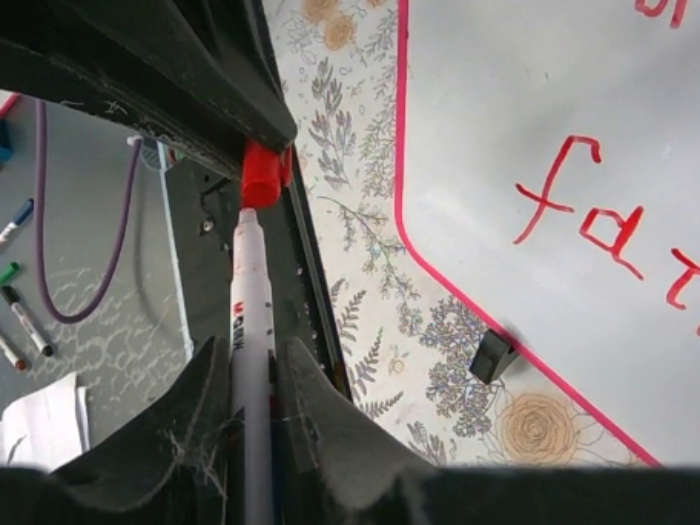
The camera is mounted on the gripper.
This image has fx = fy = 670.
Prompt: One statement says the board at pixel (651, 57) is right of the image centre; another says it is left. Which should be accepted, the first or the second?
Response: The first.

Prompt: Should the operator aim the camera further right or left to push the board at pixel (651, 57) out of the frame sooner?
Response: Left.

